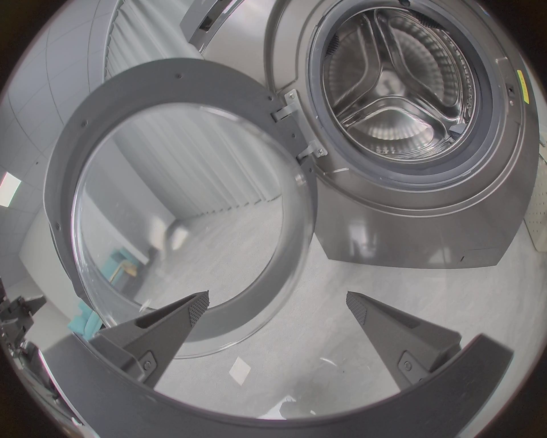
**Depth to the washing machine seen at (x=398, y=229), please. Measure in cm. Answer in JSON.**
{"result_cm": 27.9}

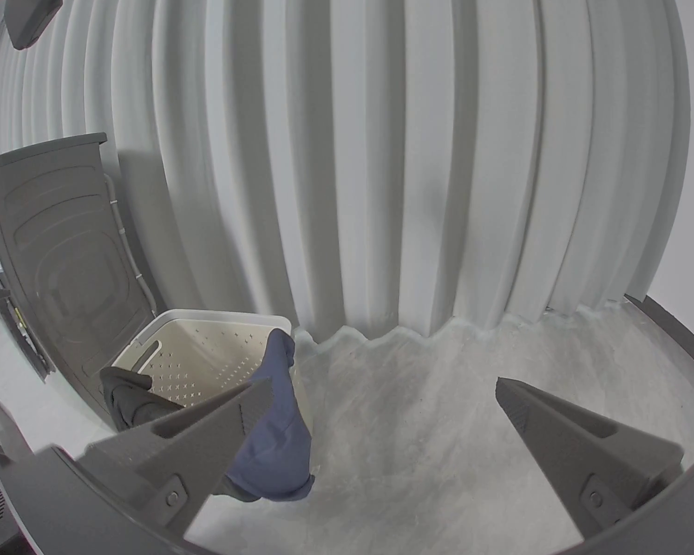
**Depth to pixel (x=435, y=87), please. Measure in cm. Answer in JSON.**
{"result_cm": 48.3}

